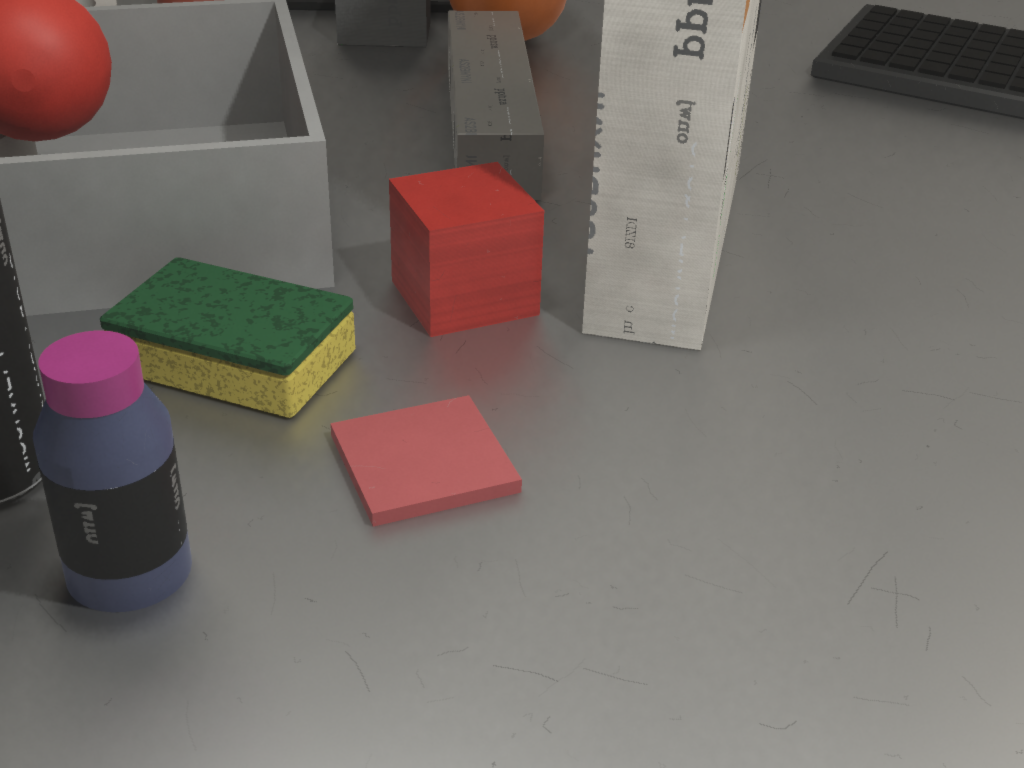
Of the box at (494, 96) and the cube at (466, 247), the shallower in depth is the cube.
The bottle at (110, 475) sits 405mm from the camera.
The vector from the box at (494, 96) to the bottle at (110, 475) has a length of 381mm.
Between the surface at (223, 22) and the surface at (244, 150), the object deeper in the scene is the surface at (223, 22).
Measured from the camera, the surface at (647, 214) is 548mm away.
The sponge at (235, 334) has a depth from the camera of 530mm.
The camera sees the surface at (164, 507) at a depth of 425mm.
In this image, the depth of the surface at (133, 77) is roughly 734mm.
